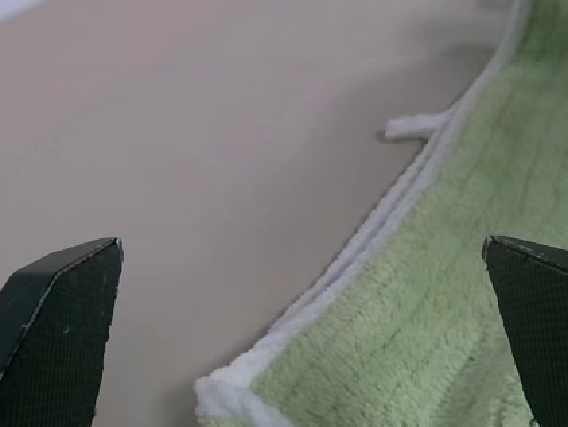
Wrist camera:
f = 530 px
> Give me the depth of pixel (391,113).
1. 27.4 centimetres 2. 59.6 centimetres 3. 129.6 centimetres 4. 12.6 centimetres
1
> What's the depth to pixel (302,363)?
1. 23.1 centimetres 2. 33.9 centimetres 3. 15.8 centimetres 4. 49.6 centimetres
3
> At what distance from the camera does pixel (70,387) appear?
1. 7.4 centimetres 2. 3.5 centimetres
1
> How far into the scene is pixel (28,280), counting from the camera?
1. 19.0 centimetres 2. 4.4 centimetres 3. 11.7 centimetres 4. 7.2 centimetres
4
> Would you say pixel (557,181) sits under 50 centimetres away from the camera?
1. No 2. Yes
2
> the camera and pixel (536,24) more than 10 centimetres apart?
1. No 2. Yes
2
